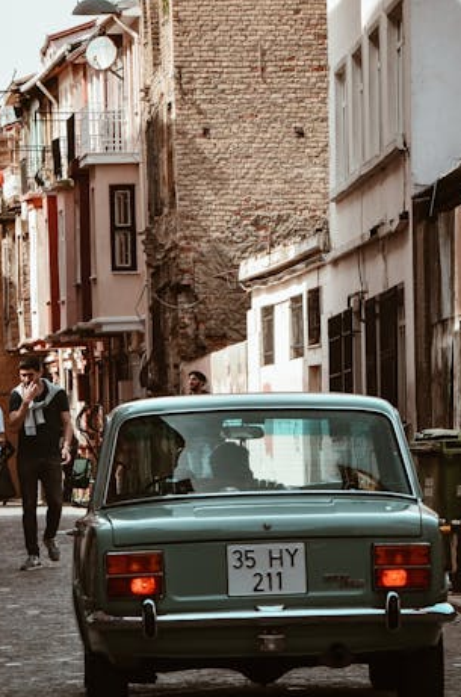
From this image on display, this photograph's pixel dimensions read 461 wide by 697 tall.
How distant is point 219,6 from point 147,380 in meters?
9.89

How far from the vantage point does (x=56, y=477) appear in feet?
73.2

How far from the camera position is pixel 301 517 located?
10523mm

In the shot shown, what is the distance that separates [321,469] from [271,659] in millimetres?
1144

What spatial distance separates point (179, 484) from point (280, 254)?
29.6 m

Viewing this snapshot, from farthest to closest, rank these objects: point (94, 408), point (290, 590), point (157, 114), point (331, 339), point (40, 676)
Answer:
1. point (94, 408)
2. point (157, 114)
3. point (331, 339)
4. point (40, 676)
5. point (290, 590)

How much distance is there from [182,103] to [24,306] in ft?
81.1

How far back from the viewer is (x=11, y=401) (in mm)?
24166

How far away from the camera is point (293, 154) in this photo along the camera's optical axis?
4879 cm

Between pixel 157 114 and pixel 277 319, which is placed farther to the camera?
pixel 157 114

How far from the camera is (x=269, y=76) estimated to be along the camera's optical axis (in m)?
48.8

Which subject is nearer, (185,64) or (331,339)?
(331,339)

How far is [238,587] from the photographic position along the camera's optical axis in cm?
1042

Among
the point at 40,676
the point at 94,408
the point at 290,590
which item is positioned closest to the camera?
the point at 290,590

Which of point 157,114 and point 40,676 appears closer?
point 40,676

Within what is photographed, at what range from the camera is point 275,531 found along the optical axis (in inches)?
412

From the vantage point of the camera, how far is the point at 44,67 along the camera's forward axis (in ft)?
226

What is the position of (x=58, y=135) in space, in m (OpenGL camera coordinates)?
(-5.11, 6.32, -69.17)

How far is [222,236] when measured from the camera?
4934cm

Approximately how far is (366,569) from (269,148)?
38640mm

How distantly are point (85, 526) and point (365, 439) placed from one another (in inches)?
56.7

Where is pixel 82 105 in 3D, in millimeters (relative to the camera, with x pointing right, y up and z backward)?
(-4169, 6851, -65617)

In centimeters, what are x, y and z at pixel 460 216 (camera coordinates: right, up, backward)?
(244, 140, -2487)
